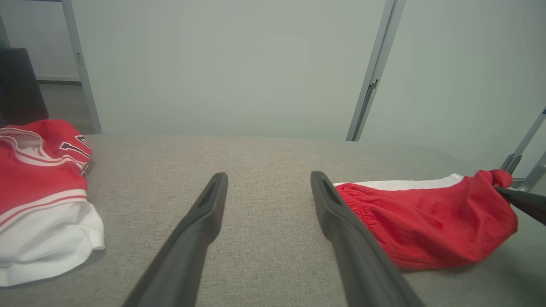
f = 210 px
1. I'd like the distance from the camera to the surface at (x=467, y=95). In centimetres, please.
It's about 86.4 centimetres away.
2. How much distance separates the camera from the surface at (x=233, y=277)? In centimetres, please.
Around 20.6 centimetres.
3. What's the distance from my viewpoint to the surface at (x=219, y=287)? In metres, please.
0.198 metres or so.
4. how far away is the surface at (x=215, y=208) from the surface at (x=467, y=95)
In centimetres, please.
The distance is about 120.7 centimetres.
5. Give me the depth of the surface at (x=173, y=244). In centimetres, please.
Estimated at 6.5 centimetres.
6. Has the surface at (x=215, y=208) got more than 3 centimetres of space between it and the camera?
yes
